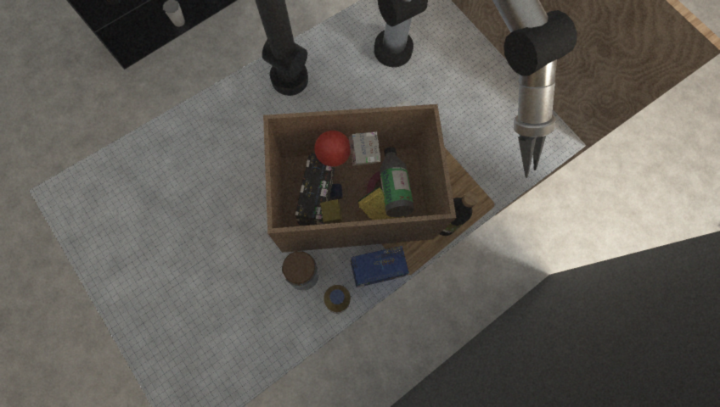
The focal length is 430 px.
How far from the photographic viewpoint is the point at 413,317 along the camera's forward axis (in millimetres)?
1740

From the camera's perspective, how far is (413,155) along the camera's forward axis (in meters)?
1.137

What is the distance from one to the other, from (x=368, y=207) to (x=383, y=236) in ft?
0.271

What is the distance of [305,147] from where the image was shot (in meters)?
1.068

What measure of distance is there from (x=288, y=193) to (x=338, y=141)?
24.0cm

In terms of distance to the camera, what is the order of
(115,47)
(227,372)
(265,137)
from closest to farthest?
(265,137) → (227,372) → (115,47)

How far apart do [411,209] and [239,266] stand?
439 millimetres

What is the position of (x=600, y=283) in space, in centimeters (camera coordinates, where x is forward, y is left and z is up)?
(124.8, -70.4, -23.5)

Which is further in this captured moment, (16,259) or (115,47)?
(115,47)

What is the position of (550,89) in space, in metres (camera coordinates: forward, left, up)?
(0.803, -0.359, 0.215)

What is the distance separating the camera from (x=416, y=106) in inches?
36.82

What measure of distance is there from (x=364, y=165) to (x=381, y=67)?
306 mm

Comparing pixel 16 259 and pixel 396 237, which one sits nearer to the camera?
pixel 396 237

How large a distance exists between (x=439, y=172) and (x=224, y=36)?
1.593m

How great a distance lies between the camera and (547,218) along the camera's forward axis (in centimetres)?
188.6

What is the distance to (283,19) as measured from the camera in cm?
91.5

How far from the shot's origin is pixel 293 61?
104.2 cm

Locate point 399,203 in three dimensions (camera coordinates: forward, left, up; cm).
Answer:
(96.6, -8.9, 0.1)

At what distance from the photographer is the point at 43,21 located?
80.65 inches

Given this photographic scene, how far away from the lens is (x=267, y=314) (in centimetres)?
100.9

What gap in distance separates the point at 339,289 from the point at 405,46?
707mm

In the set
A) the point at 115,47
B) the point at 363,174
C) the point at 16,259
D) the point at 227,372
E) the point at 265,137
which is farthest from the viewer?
the point at 115,47

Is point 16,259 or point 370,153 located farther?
point 16,259
